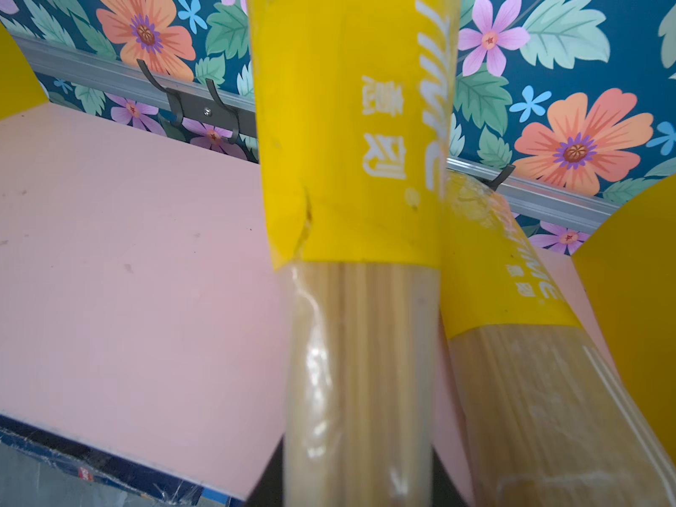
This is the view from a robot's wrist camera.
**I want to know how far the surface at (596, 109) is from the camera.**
approx. 0.26 m

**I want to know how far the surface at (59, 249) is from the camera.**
approx. 0.17 m

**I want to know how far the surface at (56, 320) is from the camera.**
approx. 0.15 m

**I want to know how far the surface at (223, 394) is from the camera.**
approx. 0.14 m

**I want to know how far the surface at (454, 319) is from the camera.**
approx. 0.16 m

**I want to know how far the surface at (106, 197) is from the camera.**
approx. 0.21 m

